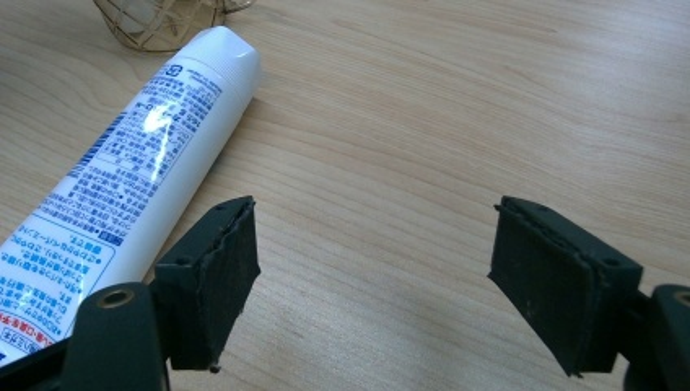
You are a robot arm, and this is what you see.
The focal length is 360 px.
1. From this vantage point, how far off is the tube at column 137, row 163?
130 millimetres
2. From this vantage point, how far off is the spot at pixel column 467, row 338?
125 millimetres
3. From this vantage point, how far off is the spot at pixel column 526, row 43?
231 millimetres
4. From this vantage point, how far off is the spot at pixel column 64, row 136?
176 millimetres
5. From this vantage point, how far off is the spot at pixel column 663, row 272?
141 millimetres
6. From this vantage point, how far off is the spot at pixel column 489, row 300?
133 millimetres
